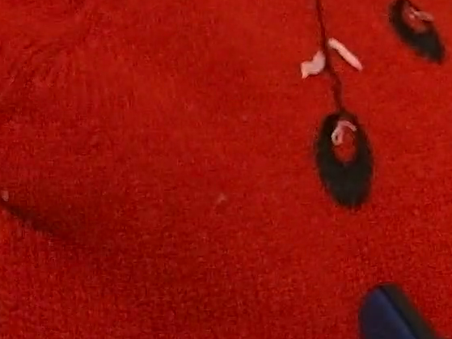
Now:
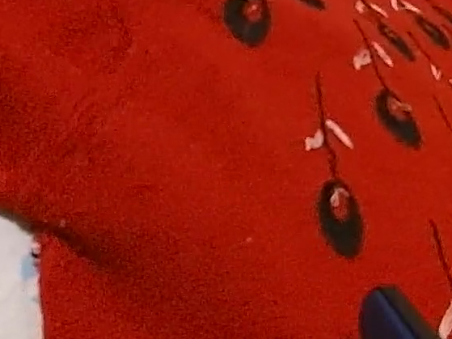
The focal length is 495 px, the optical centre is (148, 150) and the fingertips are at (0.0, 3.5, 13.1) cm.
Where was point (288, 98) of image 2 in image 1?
[280, 18]
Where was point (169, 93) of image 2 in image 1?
[136, 31]
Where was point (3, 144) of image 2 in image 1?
out of view
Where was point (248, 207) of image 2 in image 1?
[231, 154]
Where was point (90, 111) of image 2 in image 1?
[46, 63]
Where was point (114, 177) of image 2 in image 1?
[73, 135]
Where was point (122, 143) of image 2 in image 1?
[82, 95]
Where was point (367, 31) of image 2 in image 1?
out of view
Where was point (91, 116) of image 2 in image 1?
[47, 69]
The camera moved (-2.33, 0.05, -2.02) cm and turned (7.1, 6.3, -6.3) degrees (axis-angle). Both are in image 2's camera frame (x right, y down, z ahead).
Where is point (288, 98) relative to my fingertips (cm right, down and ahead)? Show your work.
In image 1: (280, 18)
Lens distortion: significant, but it mostly cancels in the depth
With the camera's turn undone = (280, 18) rotated by (-7.1, -6.3, 6.3) degrees = (231, 96)
Disparity in x = 231 - 288 = -57 px
Pixels from centre = 231 - 148 = 83 px
Depth = (focal length * move right - pixels from centre * move ahead) / disparity = (495 * (-2.33) - 83 * (-2.02)) / (-57) = (-1153.35 - (-167.66)) / (-57) = -985.69 / (-57) = 17.3 cm
Right of the camera: about 5.0 cm
Down from the camera: about -1.9 cm
From the fingertips = (right, down, depth) - fingertips = (5.0, -1.9, 17.3) - (0.0, 3.5, 13.1) = (5.0, -5.4, 4.2) cm
Between the fingers? no
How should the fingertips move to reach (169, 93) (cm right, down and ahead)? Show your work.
In image 1: (136, 31)
Lens distortion: small
With the camera's turn undone = (136, 31) rotated by (-7.1, -6.3, 6.3) degrees = (92, 90)
Disparity in x = 92 - 169 = -77 px
Pixels from centre = 92 - 148 = -56 px
Depth = (focal length * move right - pixels from centre * move ahead) / disparity = (495 * (-2.33) - (-56) * (-2.02)) / (-77) = (-1153.35 - 113.12) / (-77) = -1266.47 / (-77) = 16.4 cm
Right of the camera = (x - centre x) * depth / focal length = (169 - 148) * 16.4 / 495 = 0.7 cm
Down from the camera = (y - centre y) * depth / focal length = (93 - 150) * 16.4 / 495 = -1.9 cm
From the fingertips = (right, down, depth) - fingertips = (0.7, -1.9, 16.4) - (0.0, 3.5, 13.1) = (0.7, -5.4, 3.3) cm
Between the fingers? no
